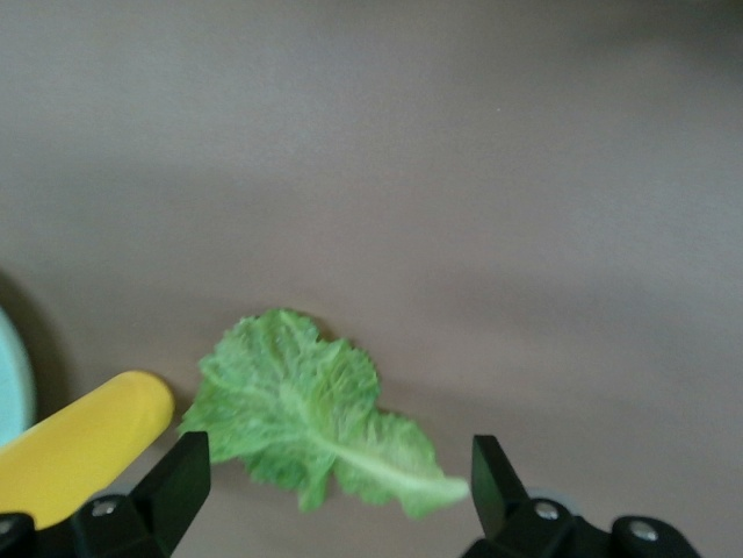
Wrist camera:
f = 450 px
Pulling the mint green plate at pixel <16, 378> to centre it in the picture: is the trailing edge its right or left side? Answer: left
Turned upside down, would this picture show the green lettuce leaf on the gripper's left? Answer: no
